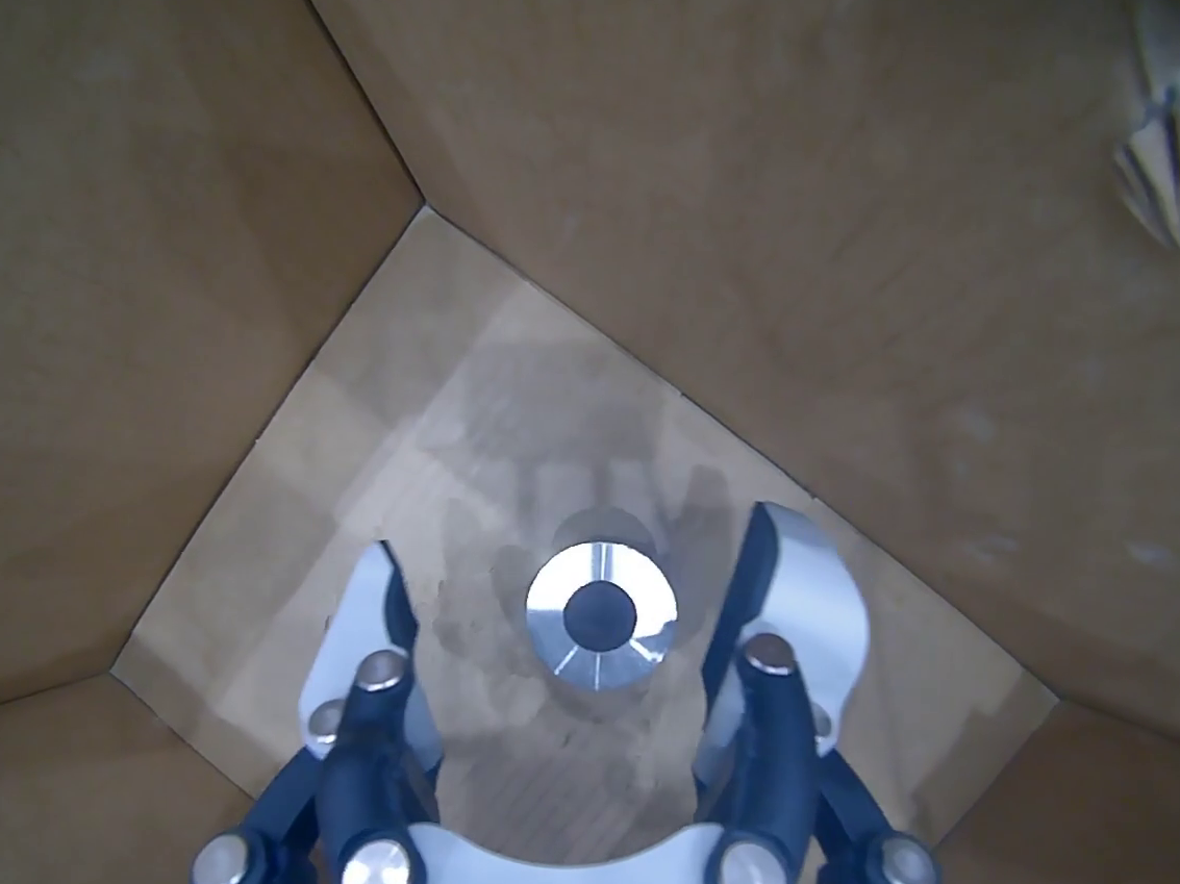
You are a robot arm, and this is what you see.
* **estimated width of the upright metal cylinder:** 37mm
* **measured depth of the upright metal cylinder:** 124mm
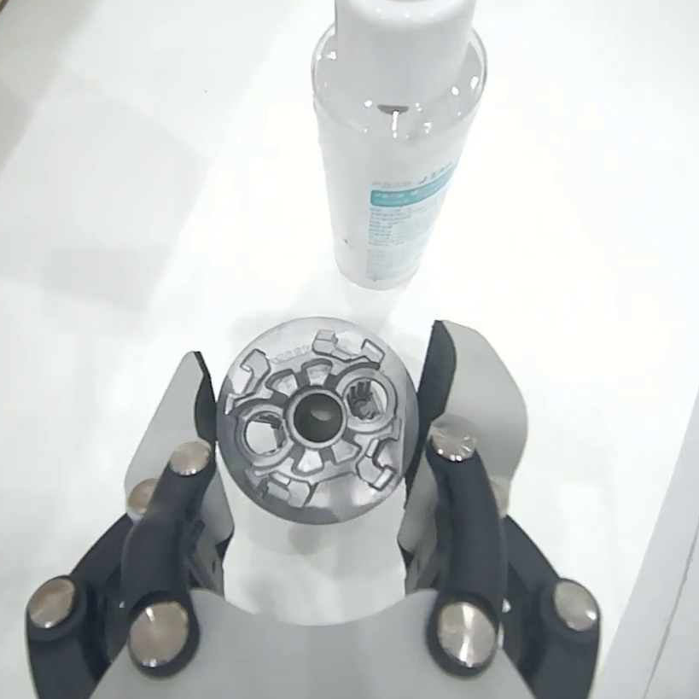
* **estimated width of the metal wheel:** 52mm
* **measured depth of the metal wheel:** 106mm
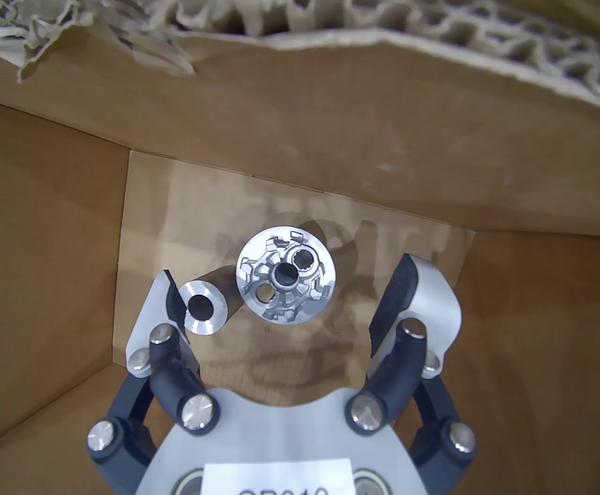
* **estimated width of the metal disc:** 55mm
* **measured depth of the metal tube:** 149mm
